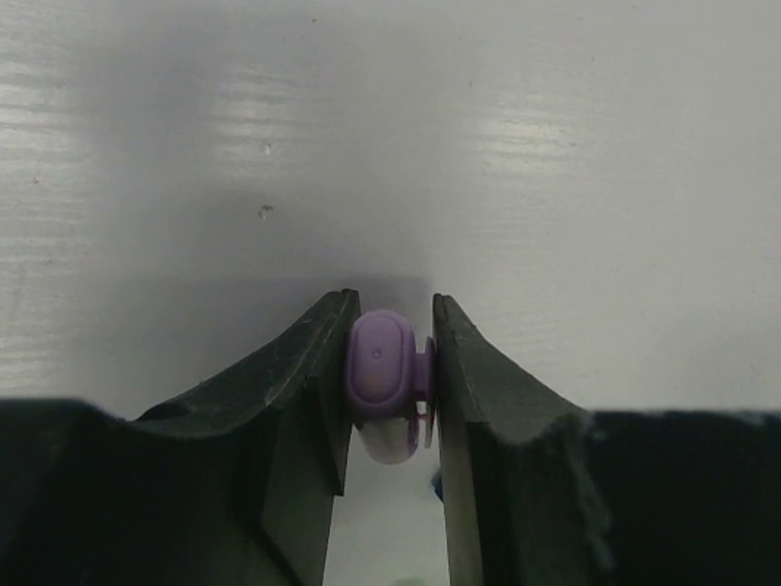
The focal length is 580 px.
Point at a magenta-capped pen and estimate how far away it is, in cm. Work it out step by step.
Pixel: (387, 377)
Edge pixels: (346, 387), (432, 387)
Span in pixels = 432 − 346 = 86 px
Actual span ≈ 1.8 cm
Depth = focal length × actual span / span in pixels = 580 × 1.8 / 86 = 12.1 cm
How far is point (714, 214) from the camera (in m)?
0.202
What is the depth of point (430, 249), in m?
0.159
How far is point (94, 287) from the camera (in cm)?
12.7
